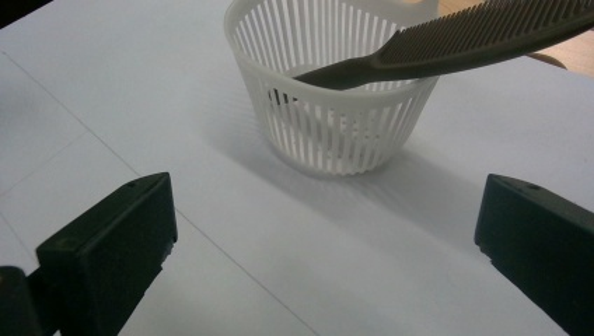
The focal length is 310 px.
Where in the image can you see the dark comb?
[454, 44]

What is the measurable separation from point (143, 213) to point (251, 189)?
6.35 inches

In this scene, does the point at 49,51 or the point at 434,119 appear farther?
the point at 49,51

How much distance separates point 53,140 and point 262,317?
9.93 inches

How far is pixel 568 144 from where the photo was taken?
0.750 feet

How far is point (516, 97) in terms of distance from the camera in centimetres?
25.5

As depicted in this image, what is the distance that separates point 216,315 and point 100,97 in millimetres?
248

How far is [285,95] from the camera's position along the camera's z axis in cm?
17.6

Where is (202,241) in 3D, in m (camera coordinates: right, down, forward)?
(-0.067, 0.053, 0.217)

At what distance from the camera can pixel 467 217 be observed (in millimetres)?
208

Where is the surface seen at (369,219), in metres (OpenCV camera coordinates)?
(0.051, 0.036, 0.214)

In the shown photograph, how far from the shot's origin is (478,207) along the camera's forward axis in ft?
0.690

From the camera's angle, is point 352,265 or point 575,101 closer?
point 352,265

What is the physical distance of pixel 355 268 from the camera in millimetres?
198

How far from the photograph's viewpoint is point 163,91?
0.300 m

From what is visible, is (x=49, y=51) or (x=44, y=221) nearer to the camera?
(x=44, y=221)

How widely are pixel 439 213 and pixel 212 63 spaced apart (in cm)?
25.4

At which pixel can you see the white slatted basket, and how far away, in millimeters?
(329, 98), 153 millimeters

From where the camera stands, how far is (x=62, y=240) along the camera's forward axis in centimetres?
5.7
